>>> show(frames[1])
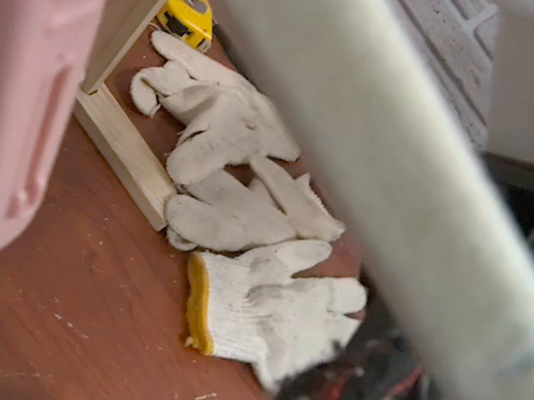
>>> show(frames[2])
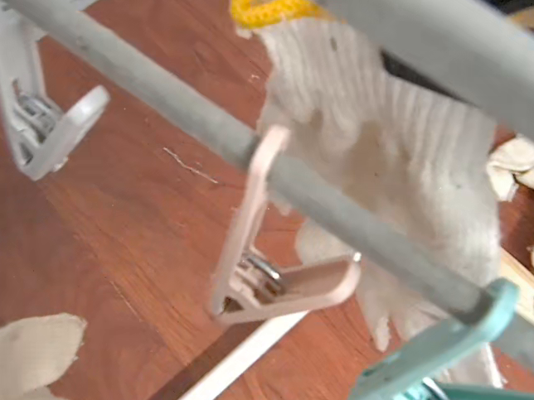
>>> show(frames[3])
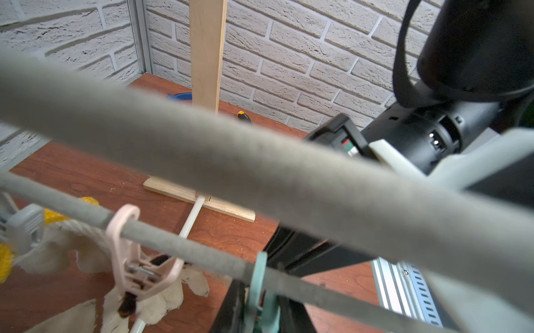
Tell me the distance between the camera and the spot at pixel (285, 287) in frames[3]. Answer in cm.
The camera is separated from the spot at pixel (285, 287) in frames[3] by 7.4 centimeters.
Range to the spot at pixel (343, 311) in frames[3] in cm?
The distance from the camera to the spot at pixel (343, 311) in frames[3] is 7.0 centimeters.
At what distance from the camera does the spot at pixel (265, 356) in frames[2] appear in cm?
The depth at the spot at pixel (265, 356) in frames[2] is 38.4 centimeters.
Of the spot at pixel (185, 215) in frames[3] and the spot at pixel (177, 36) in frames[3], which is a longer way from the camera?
Given the spot at pixel (185, 215) in frames[3] and the spot at pixel (177, 36) in frames[3], the farther one from the lens is the spot at pixel (177, 36) in frames[3].
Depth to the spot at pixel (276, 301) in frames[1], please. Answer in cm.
In camera coordinates, the spot at pixel (276, 301) in frames[1] has a depth of 41.2 centimeters.
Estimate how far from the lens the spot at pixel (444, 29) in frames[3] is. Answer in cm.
The z-distance from the camera to the spot at pixel (444, 29) in frames[3] is 9.6 centimeters.
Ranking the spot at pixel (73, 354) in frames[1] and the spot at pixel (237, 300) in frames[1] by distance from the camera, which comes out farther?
Between the spot at pixel (237, 300) in frames[1] and the spot at pixel (73, 354) in frames[1], the one that lies farther from the camera is the spot at pixel (237, 300) in frames[1].
